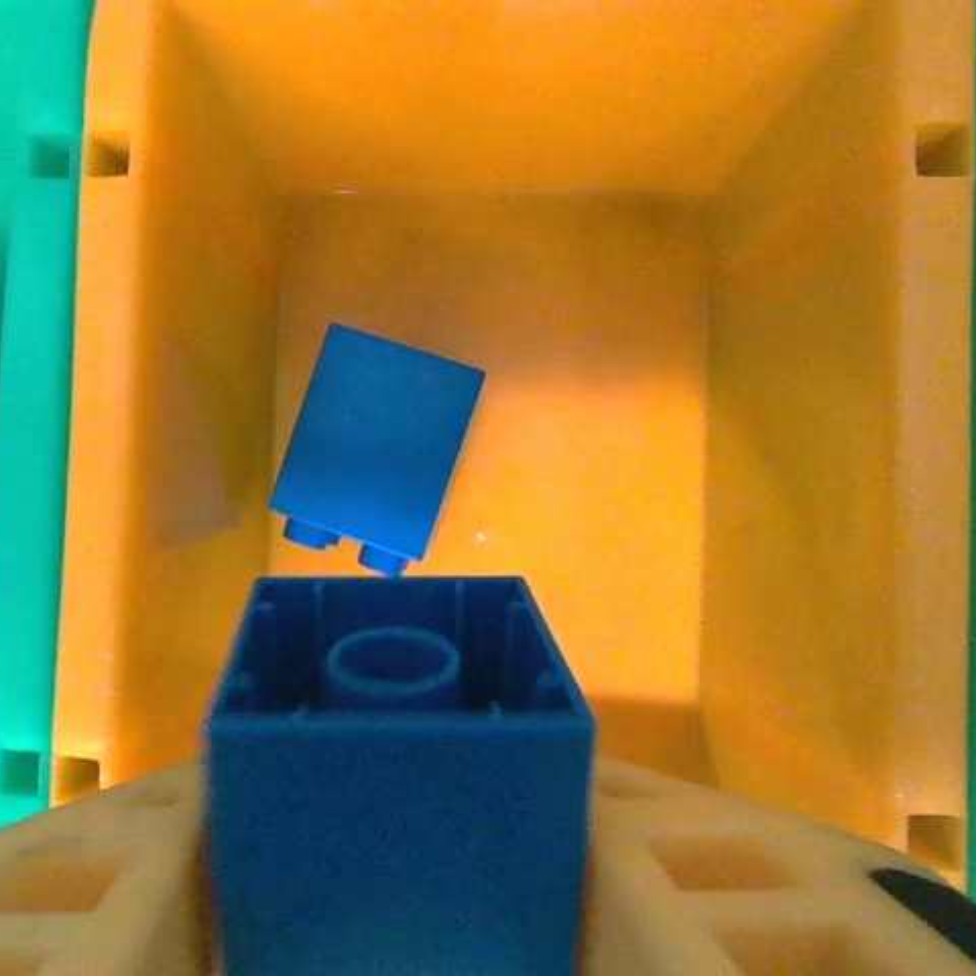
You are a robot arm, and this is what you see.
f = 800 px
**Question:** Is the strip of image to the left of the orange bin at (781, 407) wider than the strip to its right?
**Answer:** yes

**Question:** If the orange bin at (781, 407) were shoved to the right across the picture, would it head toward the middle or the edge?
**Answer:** the edge

